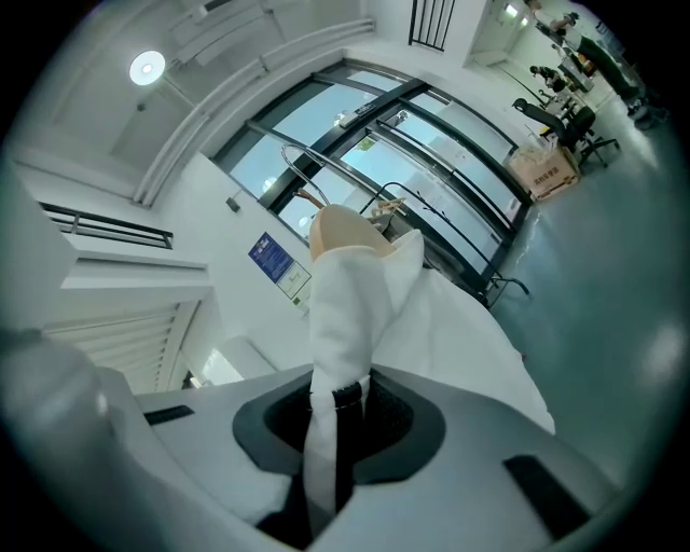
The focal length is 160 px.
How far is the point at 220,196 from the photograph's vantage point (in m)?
1.635

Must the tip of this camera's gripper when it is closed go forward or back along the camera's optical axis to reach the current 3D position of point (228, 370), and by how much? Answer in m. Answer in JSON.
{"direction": "forward", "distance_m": 1.044}

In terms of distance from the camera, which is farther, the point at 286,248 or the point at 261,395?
the point at 286,248

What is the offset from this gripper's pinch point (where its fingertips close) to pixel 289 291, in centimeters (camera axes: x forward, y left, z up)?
(137.1, 49.5, -4.1)

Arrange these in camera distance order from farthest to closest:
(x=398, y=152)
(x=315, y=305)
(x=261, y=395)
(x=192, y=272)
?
(x=398, y=152)
(x=192, y=272)
(x=315, y=305)
(x=261, y=395)

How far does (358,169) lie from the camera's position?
176.6 cm

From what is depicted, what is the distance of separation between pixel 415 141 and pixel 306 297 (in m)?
2.361

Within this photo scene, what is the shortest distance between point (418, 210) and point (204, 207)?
269.6cm

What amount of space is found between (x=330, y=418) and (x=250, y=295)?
5.782ft

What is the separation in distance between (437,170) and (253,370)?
2.985 metres

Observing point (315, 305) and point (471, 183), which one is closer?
point (315, 305)

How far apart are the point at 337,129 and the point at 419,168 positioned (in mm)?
1198

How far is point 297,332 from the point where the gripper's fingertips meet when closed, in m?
1.498

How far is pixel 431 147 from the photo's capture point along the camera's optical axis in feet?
5.377

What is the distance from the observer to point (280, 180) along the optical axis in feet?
5.864

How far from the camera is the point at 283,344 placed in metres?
1.501

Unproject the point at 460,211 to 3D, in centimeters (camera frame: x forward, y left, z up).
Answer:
(162.9, -141.6, 84.1)

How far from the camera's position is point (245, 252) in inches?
61.25

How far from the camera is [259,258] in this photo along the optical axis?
5.012 feet

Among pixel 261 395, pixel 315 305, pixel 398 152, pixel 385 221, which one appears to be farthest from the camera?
pixel 398 152

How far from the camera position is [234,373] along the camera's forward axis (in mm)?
1143

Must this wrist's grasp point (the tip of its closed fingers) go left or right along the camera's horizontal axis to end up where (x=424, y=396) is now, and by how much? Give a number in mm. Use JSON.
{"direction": "right", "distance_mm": 42}

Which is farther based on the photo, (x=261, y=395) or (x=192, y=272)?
(x=192, y=272)

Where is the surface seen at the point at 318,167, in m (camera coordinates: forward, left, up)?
(1.870, 0.324, 1.493)

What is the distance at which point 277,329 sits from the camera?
1506mm

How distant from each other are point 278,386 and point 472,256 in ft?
7.051

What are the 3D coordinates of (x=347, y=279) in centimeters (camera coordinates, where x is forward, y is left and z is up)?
(9.2, -0.2, 0.1)
